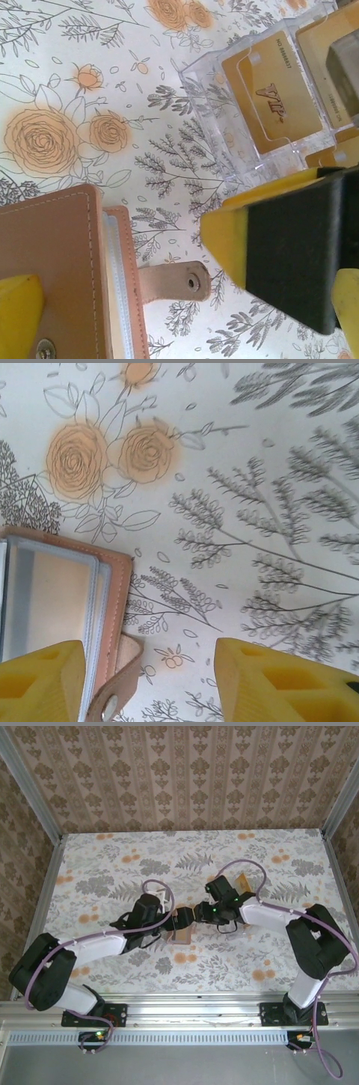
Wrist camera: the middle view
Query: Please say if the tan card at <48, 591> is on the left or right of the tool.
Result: That's left.
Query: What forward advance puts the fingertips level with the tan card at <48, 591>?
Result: Still 6.3 centimetres.
